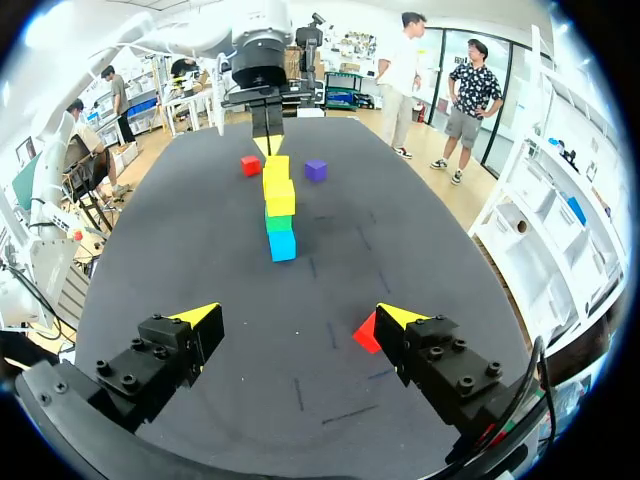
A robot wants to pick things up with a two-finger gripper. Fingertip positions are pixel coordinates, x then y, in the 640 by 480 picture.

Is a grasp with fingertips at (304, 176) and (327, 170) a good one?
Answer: Yes

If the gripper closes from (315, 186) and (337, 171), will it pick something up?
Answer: No

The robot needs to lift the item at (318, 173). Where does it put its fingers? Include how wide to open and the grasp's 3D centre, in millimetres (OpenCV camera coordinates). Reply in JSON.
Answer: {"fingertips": [[300, 173], [331, 174]], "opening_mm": 59, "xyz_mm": [17, -116, 397]}

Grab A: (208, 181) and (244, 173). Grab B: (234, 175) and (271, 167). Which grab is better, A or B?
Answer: B

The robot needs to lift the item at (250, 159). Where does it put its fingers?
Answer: [[238, 171], [265, 166]]

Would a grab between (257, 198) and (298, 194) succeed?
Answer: Yes

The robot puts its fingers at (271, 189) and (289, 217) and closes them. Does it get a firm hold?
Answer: No

